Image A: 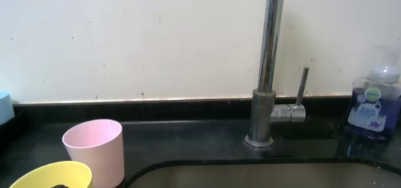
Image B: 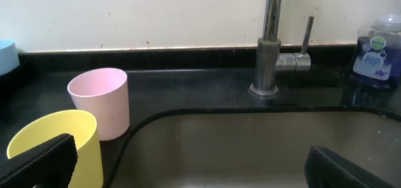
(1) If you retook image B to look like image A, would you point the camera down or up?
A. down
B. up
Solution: B
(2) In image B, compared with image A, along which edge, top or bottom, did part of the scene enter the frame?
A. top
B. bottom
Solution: B
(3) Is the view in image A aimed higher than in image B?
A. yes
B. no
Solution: A
